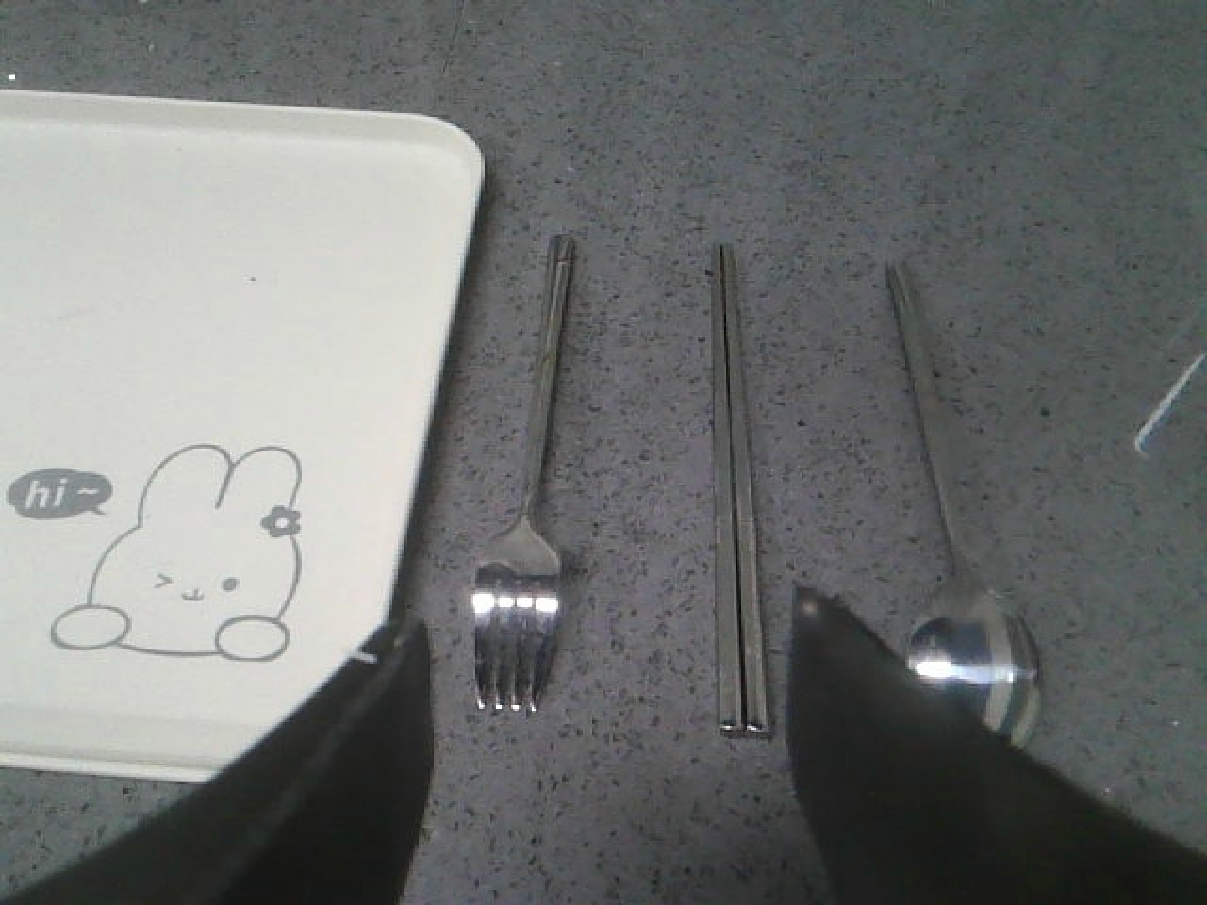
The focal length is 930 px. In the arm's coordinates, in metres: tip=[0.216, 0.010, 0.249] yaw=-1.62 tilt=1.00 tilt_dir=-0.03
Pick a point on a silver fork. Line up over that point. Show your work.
Silver fork: at (517, 608)
Where the gripper would land: (641, 902)
Offset right in the image: about -0.034 m
Offset up in the image: about 0.076 m
Image right, in the arm's axes = (cos(yaw), sin(yaw)) = (cos(-1.62), sin(-1.62)) = (-0.049, -0.999)
Image up, in the arm's axes = (-sin(yaw), cos(yaw)) = (0.999, -0.049)
Move = offset right * image right + offset up * image up = -0.034 * (-0.049, -0.999) + 0.076 * (0.999, -0.049) = (0.078, 0.030) m
Goal = tip + move = (0.216, 0.010) + (0.078, 0.030) = (0.294, 0.040) m
Length of the move = sqrt(0.078^2 + 0.030^2) = 0.084 m
Already lined up (within 0.02 m)? 0.084 >= 0.02, so no
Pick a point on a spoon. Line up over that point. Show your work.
Spoon: at (974, 649)
Where the gripper would land: (641, 902)
Offset right in the image: about 0.097 m
Offset up in the image: about 0.065 m
Image right, in the arm's axes = (cos(yaw), sin(yaw)) = (cos(-1.62), sin(-1.62)) = (-0.049, -0.999)
Image up, in the arm's axes = (-sin(yaw), cos(yaw)) = (0.999, -0.049)
Move = offset right * image right + offset up * image up = 0.097 * (-0.049, -0.999) + 0.065 * (0.999, -0.049) = (0.060, -0.100) m
Goal = tip + move = (0.216, 0.010) + (0.060, -0.100) = (0.276, -0.090) m
Length of the move = sqrt(0.060^2 + (-0.100)^2) = 0.117 m
Already lined up (within 0.02 m)? 0.117 >= 0.02, so no
